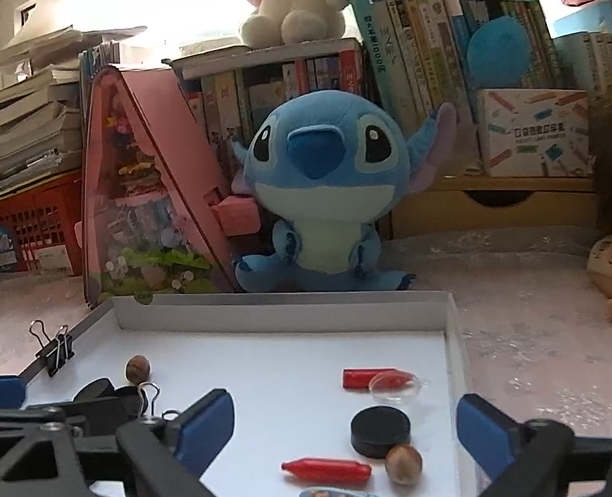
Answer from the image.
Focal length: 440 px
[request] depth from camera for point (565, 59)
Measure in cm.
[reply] 43.6
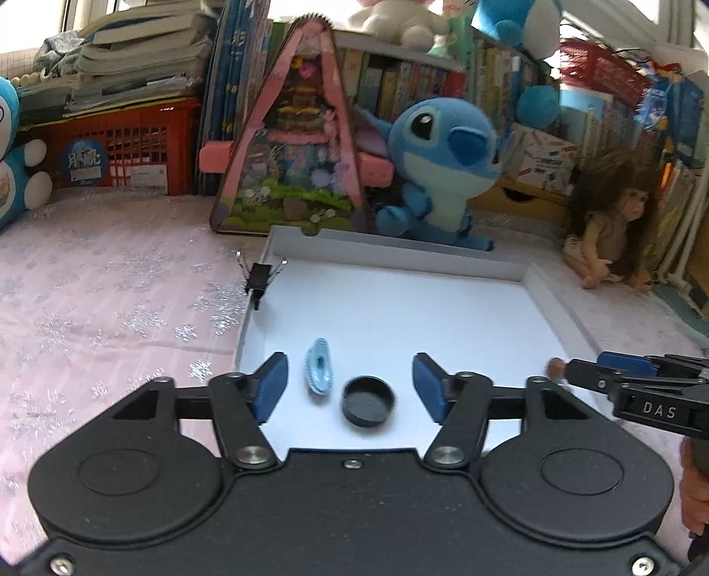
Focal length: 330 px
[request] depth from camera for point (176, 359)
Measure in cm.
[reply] 20.2
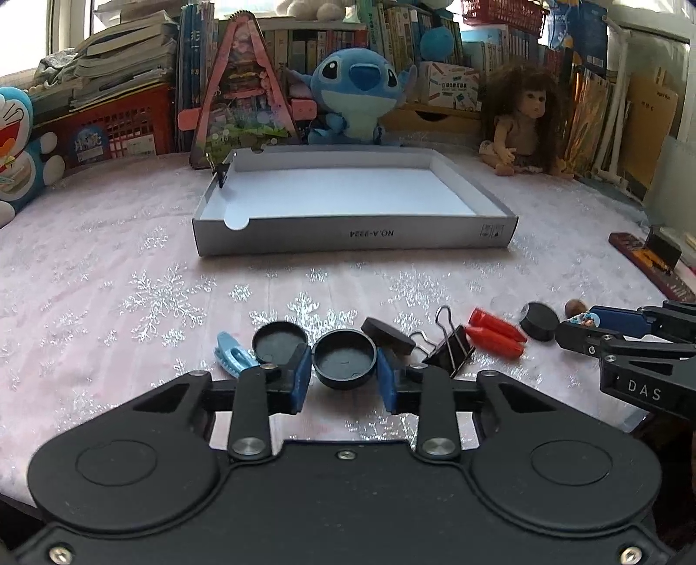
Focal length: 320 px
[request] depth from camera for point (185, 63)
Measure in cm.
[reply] 44.0
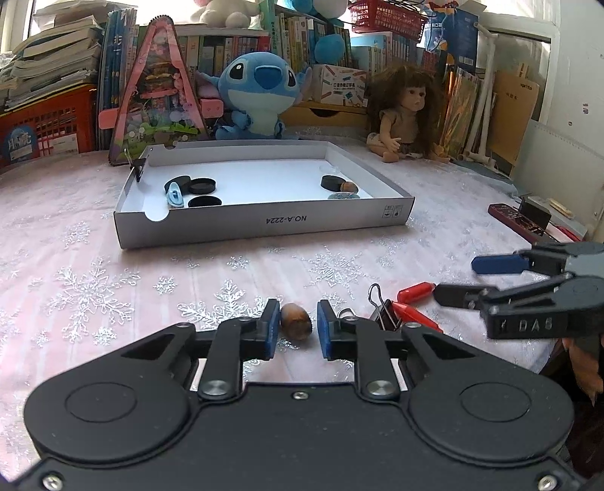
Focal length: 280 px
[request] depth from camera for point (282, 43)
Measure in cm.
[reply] 54.5
